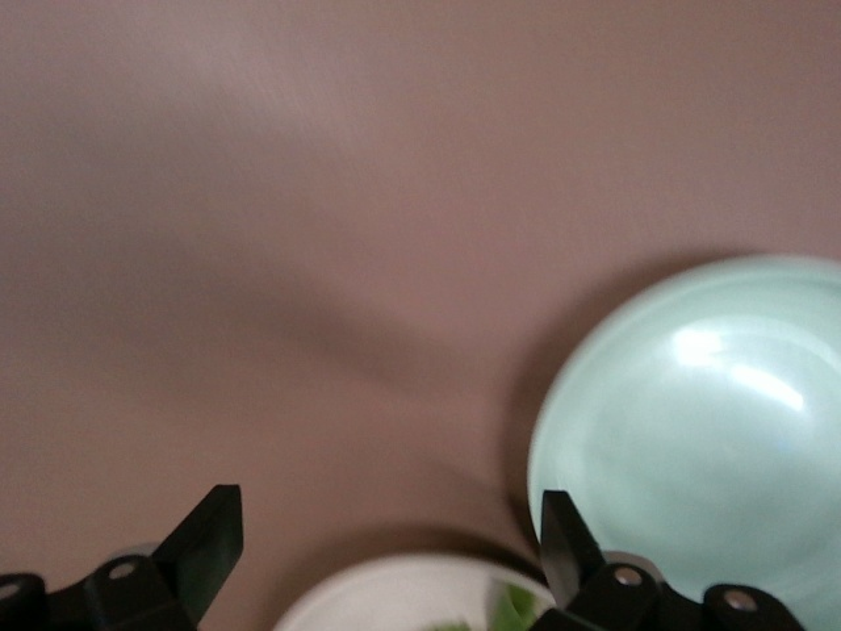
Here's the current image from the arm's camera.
Determine the axial distance between the fingertips and the beige plate seen at (x=396, y=598). Measure in inches.
3.7 inches
How much up or down, in tool terms, separates the jaws' aim from the beige plate seen at (x=396, y=598) (inches)?
down: 3.6 inches
